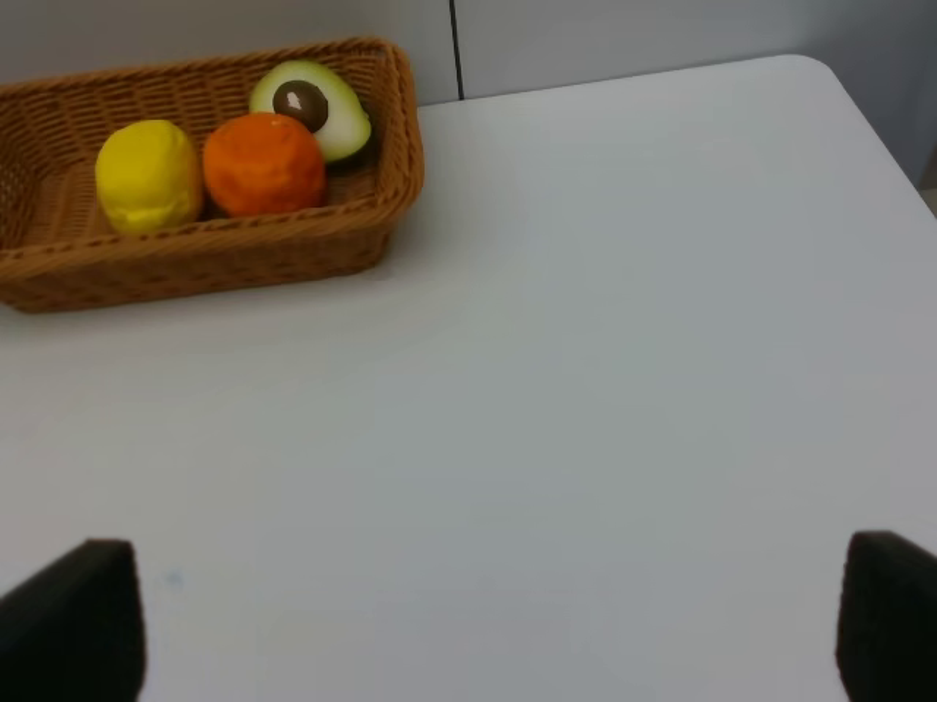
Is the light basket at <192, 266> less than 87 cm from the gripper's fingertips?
yep
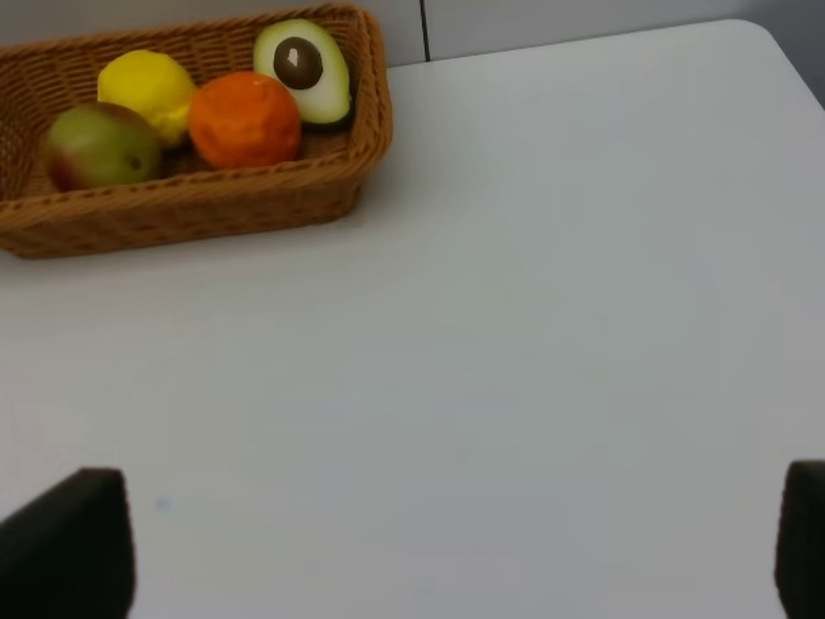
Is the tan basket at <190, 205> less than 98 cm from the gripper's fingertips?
yep
